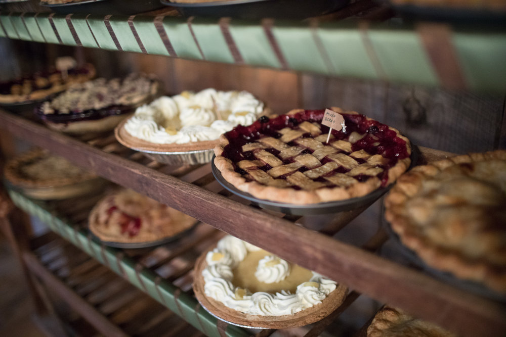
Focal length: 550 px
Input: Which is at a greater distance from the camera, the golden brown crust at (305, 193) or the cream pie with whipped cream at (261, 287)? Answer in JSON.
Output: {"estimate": "cream pie with whipped cream"}
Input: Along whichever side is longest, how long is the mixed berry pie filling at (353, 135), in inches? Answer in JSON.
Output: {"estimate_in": 9.8}
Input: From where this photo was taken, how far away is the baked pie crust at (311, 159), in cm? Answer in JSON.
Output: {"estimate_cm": 70.9}
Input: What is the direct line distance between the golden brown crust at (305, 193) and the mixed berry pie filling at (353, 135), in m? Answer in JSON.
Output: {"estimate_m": 0.182}
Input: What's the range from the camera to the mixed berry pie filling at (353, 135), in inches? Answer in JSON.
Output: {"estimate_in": 29.6}
